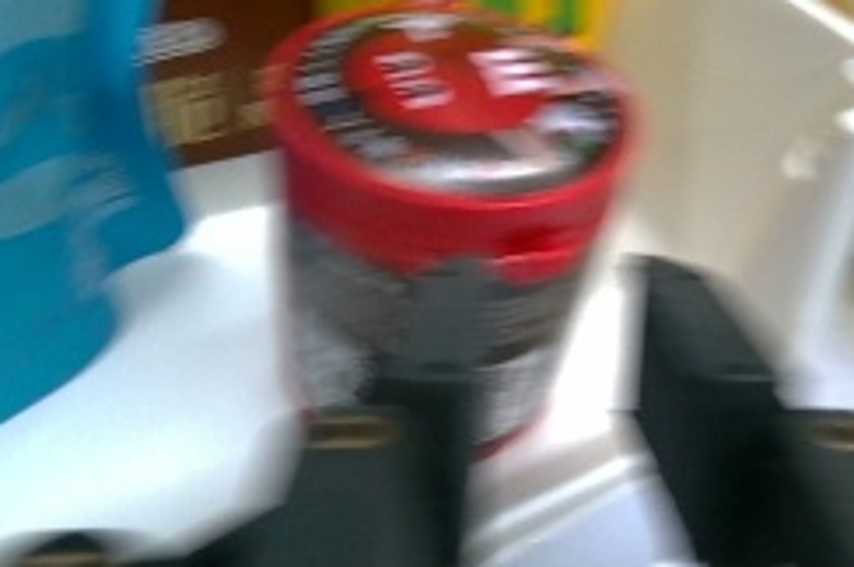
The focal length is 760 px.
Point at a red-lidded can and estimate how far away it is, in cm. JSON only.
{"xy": [453, 127], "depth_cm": 12.2}
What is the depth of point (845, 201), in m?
0.14
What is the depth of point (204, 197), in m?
0.21
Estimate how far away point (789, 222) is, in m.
0.15
